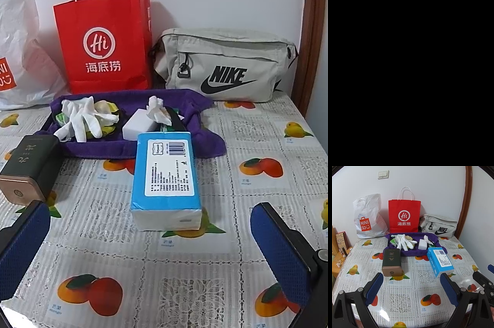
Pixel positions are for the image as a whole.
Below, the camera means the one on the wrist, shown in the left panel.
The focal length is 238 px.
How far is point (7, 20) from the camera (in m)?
0.464
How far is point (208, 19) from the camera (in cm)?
61.6
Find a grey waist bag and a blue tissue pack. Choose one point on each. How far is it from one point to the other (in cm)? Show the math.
Grey waist bag: pixel (223, 65), depth ≈ 54.2 cm
Blue tissue pack: pixel (167, 177), depth ≈ 31.9 cm
Offset across the image ≈ 27.3 cm
Depth offset = 54.2 − 31.9 = 22.3 cm
Distance = √(offset across the image² + depth offset²) = √(27.3² + 22.3²) = 35.3 cm
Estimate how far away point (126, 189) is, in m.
0.383
